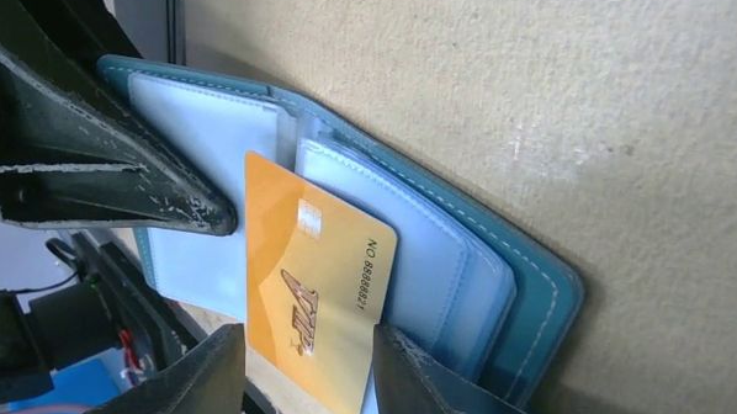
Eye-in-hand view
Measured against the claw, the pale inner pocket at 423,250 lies right.
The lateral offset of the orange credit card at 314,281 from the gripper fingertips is 0.2 cm to the right.
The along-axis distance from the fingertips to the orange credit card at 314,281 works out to 1.9 cm.
